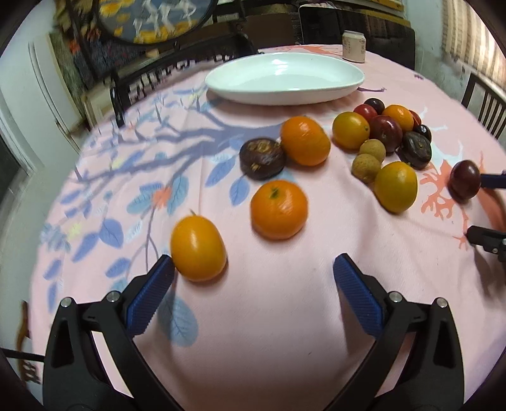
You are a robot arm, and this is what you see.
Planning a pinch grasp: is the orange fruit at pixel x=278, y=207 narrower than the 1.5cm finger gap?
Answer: No
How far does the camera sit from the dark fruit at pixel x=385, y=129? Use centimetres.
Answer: The z-distance from the camera to the dark fruit at pixel x=385, y=129 is 14.1cm.
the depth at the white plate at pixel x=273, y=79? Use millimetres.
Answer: The camera is separated from the white plate at pixel x=273, y=79 by 295mm.
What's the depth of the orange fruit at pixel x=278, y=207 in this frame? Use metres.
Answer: The distance from the camera to the orange fruit at pixel x=278, y=207 is 0.114m.
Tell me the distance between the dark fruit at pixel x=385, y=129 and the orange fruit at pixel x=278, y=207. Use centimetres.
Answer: Straight-line distance, the dark fruit at pixel x=385, y=129 to the orange fruit at pixel x=278, y=207: 13.2cm.
